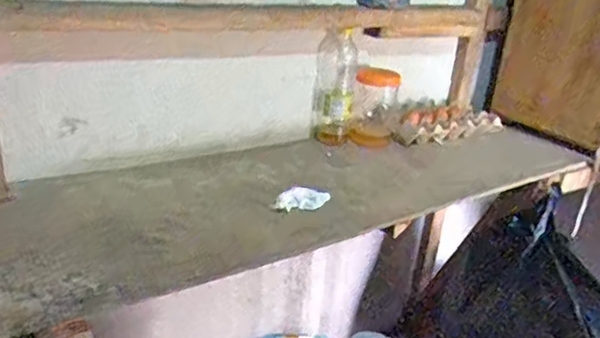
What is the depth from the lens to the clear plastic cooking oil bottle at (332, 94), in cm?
139.2
